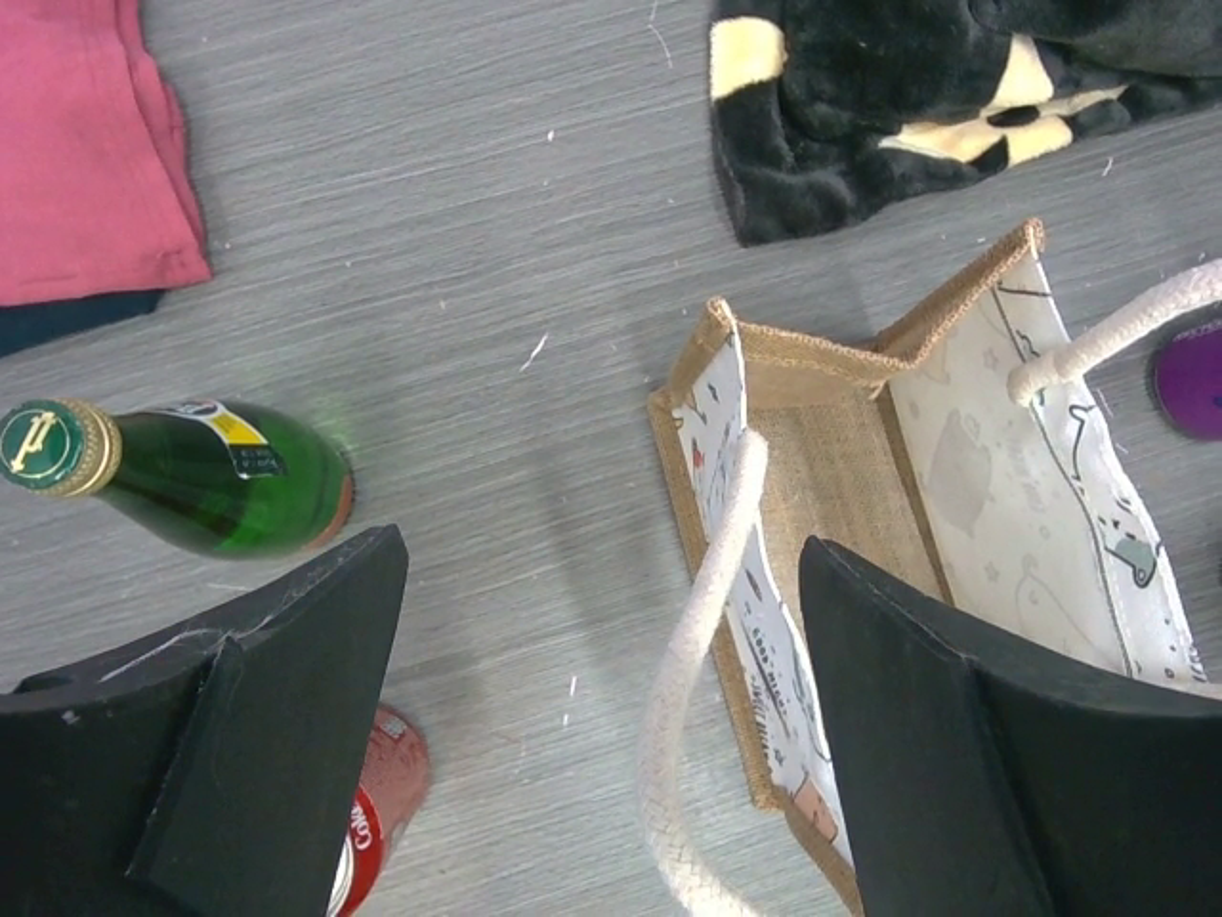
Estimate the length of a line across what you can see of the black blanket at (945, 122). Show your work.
Actual span ~ 24.1 cm
Opposite edges: (713, 122), (1138, 122)
Span in the image = 1138 - 713 = 425 px
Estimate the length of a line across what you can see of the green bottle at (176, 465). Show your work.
Actual span ~ 5.0 cm
Opposite edges: (175, 542), (177, 405)
Span in the image = sqrt((177 - 175)**2 + (542 - 405)**2) = 137 px
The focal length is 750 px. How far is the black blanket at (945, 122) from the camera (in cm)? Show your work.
Depth = focal length * actual span / span in the image = 750 * 24.1 / 425 = 42.5 cm
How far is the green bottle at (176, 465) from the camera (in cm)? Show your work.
Depth = focal length * actual span / span in the image = 750 * 5.0 / 137 = 27.4 cm
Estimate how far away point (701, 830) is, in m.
0.373
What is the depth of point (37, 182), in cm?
35.7
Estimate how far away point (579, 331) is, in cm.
40.0
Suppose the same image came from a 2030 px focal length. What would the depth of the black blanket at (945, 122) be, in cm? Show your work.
Depth = focal length * actual span / span in the image = 2030 * 24.1 / 425 = 115.1 cm
